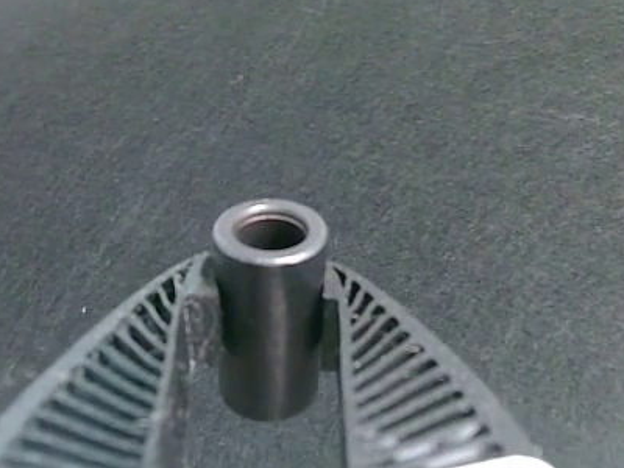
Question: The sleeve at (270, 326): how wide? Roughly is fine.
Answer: 2 cm

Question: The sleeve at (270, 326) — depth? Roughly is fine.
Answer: 12 cm

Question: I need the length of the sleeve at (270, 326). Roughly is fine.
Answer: 4 cm

